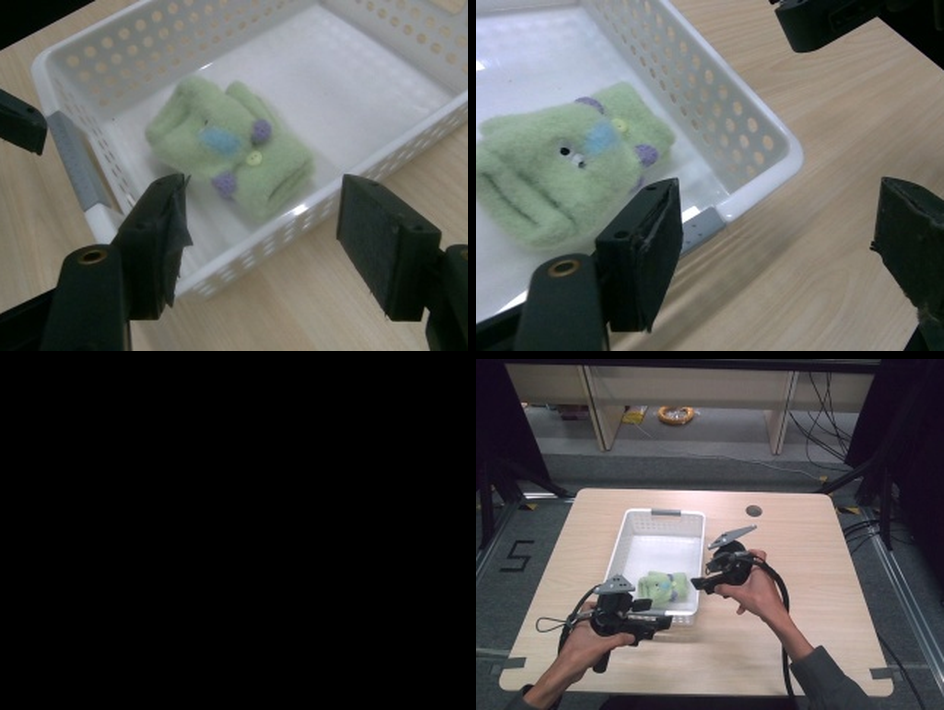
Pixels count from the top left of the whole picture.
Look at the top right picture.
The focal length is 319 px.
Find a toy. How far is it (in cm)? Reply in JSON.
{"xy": [555, 176], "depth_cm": 16.3}
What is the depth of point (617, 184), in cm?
17.4
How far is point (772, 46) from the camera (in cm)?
36.9
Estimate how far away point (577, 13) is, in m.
0.299
